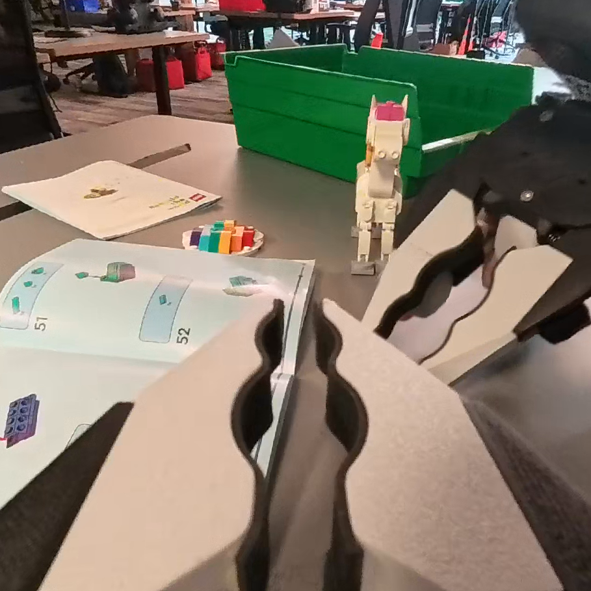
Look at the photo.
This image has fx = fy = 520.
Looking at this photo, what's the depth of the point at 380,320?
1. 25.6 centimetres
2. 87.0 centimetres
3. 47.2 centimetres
1. 25.6 centimetres

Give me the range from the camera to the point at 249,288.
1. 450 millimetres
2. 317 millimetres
2. 317 millimetres

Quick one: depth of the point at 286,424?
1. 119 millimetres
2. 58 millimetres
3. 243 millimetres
3. 243 millimetres

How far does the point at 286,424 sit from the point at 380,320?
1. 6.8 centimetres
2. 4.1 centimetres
1. 6.8 centimetres

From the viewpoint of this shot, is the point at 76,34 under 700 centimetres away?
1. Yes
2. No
1. Yes

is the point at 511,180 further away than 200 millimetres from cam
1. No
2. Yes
2. Yes

